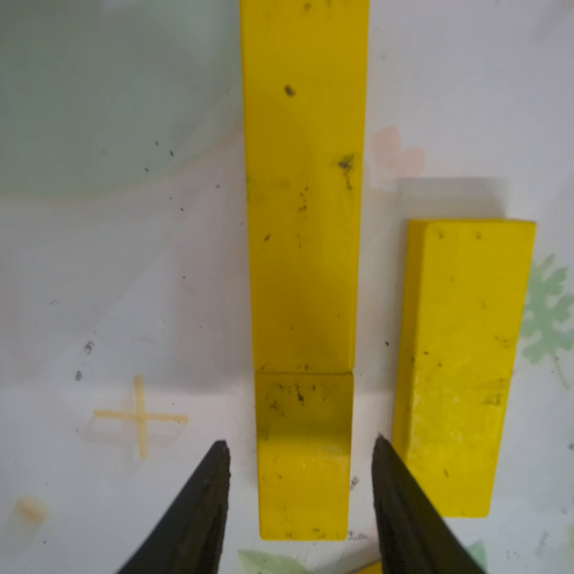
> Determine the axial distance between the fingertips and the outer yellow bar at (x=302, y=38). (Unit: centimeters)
about 2.7 cm
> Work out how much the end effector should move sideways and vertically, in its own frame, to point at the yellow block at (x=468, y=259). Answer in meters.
right 0.044 m, then up 0.053 m
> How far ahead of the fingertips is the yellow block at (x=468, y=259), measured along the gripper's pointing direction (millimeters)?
about 16 mm
